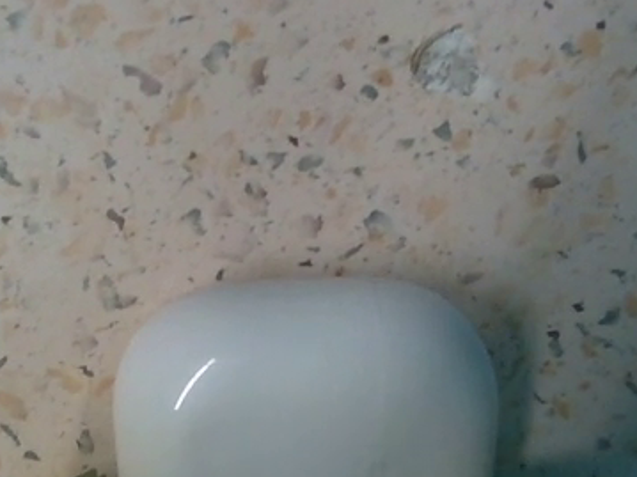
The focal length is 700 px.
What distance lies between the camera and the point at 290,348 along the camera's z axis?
7.4 cm

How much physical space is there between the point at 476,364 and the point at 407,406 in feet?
0.04

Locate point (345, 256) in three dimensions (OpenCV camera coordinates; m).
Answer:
(0.003, 0.002, 0.090)

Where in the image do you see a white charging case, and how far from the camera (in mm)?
[307, 465], 73 mm

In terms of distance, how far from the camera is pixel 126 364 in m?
0.08

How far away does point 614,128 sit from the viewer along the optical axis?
0.293 feet

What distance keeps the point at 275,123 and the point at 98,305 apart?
0.107 feet

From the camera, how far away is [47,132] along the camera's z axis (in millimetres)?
83

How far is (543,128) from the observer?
3.49 inches

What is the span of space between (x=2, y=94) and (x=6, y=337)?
0.101 ft

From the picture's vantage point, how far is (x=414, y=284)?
84 mm

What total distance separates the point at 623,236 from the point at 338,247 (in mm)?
38

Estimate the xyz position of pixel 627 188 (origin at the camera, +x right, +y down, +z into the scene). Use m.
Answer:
(0.040, -0.006, 0.091)

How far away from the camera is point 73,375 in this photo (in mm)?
90

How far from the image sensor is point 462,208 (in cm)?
9.0
